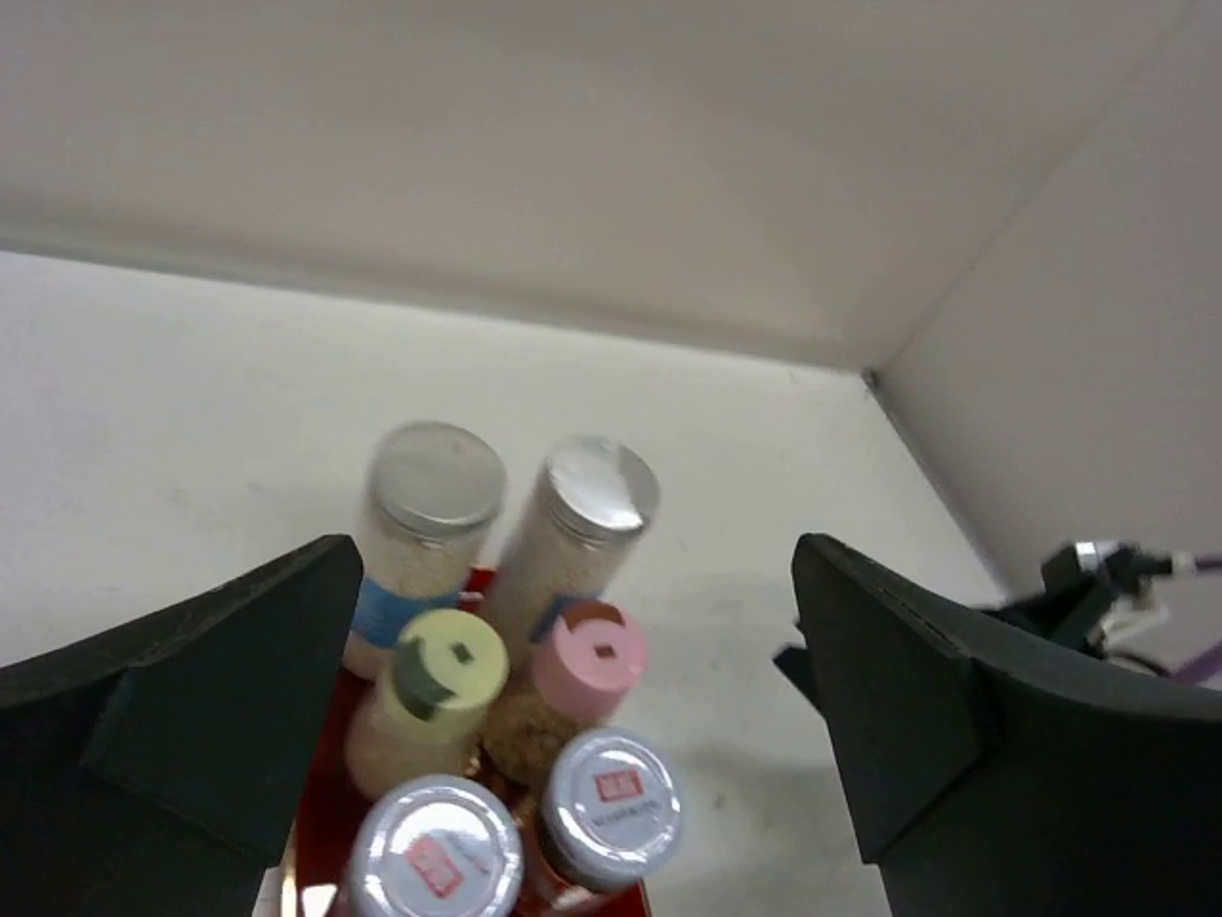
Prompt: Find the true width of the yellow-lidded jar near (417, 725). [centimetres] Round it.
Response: 5 centimetres.

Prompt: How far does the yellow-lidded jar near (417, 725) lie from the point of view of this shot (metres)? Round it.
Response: 0.31 metres.

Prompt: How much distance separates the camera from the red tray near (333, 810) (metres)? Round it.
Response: 0.35 metres.

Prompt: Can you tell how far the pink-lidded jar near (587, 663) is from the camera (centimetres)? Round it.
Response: 34 centimetres.

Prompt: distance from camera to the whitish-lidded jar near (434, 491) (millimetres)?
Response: 314 millimetres.

